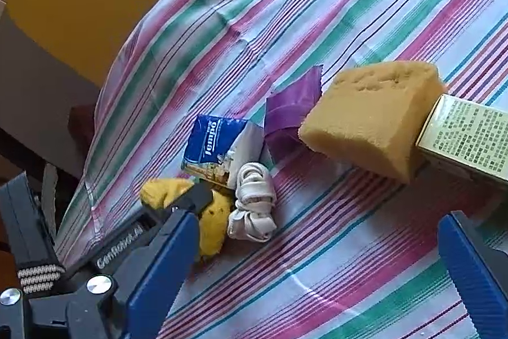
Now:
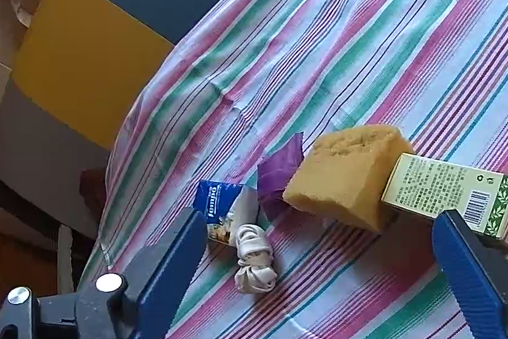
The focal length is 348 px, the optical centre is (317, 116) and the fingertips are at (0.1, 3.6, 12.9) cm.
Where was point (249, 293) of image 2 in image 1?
[245, 242]
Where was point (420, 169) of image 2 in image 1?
[464, 113]
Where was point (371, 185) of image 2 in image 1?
[408, 125]
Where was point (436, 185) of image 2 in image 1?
[481, 132]
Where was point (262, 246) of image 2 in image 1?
[264, 192]
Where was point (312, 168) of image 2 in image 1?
[334, 103]
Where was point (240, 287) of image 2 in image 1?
[235, 234]
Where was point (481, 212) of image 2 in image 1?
out of view
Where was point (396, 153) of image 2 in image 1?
[434, 93]
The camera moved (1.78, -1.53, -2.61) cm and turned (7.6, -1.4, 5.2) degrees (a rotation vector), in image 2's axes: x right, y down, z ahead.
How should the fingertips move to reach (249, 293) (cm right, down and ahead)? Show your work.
In image 1: (245, 242)
Lens distortion: too large to triangulate
Depth: about 23.5 cm
Right of the camera: about -5.1 cm
Down from the camera: about 13.4 cm
Offset = (right, down, depth) - fingertips = (-5.1, 13.4, 23.5) - (0.1, 3.6, 12.9) = (-5.2, 9.8, 10.6) cm
Between the fingers? no
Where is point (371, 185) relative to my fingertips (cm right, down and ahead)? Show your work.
In image 1: (408, 125)
Lens distortion: small
Corrected for the turn = (408, 125) rotated by (-7.6, 1.4, -5.2) degrees = (421, 163)
Shift in x = 421 - 371 = 50 px
Pixels from centre = 421 - 317 = 104 px
Depth = (focal length * move right - pixels from centre * move ahead) / shift = (348 * 1.78 - 104 * (-2.61)) / 50 = (619.44 - (-271.44)) / 50 = 890.88 / 50 = 17.8 cm
Right of the camera = (x - centre x) * depth / focal length = (371 - 317) * 17.8 / 348 = 2.8 cm
Down from the camera = (y - centre y) * depth / focal length = (185 - 116) * 17.8 / 348 = 3.5 cm
Offset = (right, down, depth) - fingertips = (2.8, 3.5, 17.8) - (0.1, 3.6, 12.9) = (2.7, -0.1, 4.9) cm
Between the fingers? no
